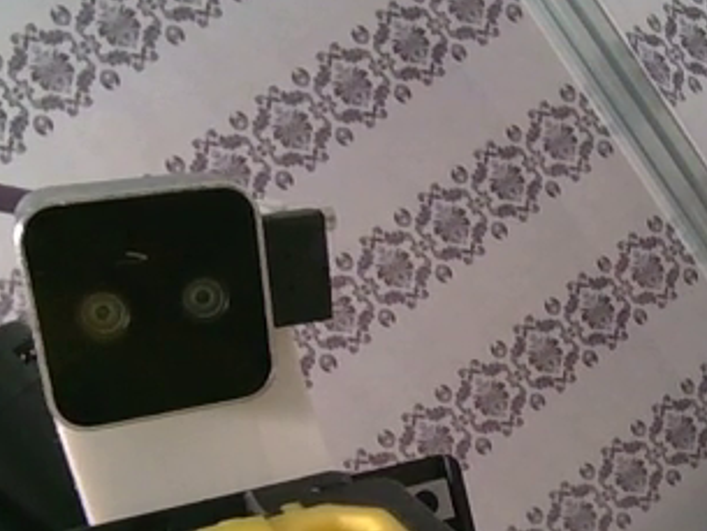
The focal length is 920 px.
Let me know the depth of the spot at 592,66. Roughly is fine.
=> Close to 77 centimetres.
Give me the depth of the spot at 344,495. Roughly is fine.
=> The depth is 16 centimetres.
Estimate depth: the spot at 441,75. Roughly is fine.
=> Somewhere near 77 centimetres.
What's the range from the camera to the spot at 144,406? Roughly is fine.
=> About 18 centimetres from the camera.
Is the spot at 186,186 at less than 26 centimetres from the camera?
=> yep
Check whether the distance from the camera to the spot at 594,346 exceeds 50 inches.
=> nope
